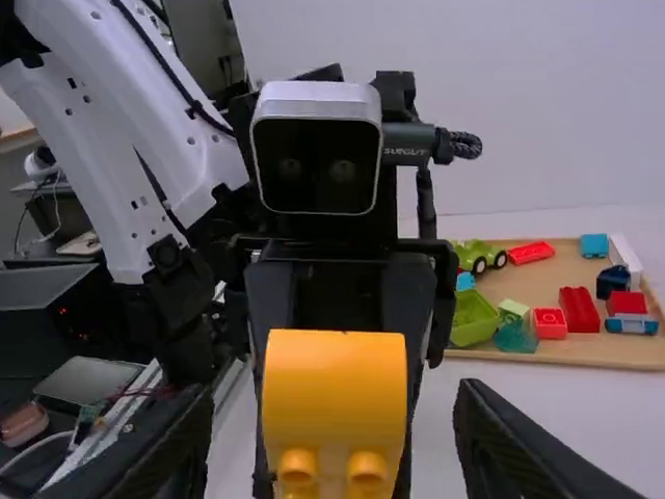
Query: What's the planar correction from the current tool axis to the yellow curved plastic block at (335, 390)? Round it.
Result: left 0 centimeters, then up 1 centimeter
